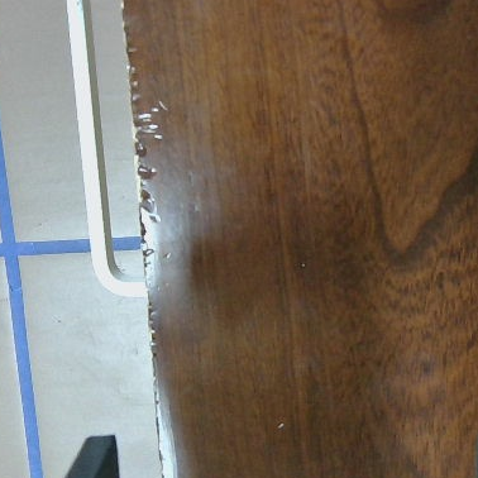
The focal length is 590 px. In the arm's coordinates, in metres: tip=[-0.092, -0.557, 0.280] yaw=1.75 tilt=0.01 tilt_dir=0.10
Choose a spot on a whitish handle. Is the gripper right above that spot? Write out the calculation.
Whitish handle: pixel (85, 119)
Going straight down, the gripper lands at: (280, 358)
Offset right in the image ≈ -0.086 m
Offset up in the image ≈ 0.098 m
Image right, in the arm's axes = (cos(yaw), sin(yaw)) = (cos(1.75), sin(1.75)) = (-0.178, 0.984)
Image up, in the arm's axes = (-sin(yaw), cos(yaw)) = (-0.984, -0.178)
Move = offset right × image right + offset up × image up = -0.086 × (-0.178, 0.984) + 0.098 × (-0.984, -0.178) = (-0.081, -0.102) m
Goal = tip + move = (-0.092, -0.557) + (-0.081, -0.102) = (-0.173, -0.659) m
Length of the move = √((-0.081)² + (-0.102)²) = 0.130 m
Lined up (within 0.02 m)? 0.130 ≥ 0.02, so no
